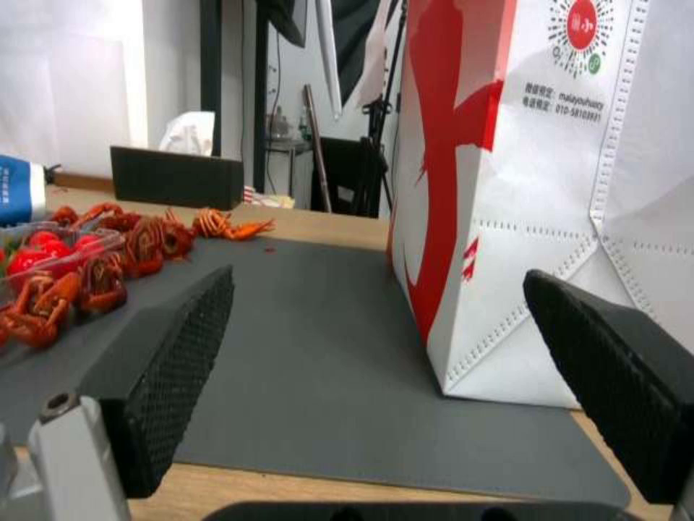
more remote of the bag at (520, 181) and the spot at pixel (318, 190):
spot at pixel (318, 190)
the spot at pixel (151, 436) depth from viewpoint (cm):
7.6
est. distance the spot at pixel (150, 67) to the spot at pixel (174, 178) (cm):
24.2
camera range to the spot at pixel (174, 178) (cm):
68.3
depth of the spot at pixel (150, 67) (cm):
77.2
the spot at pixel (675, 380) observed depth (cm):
7.3
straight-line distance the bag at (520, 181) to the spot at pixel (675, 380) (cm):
15.1
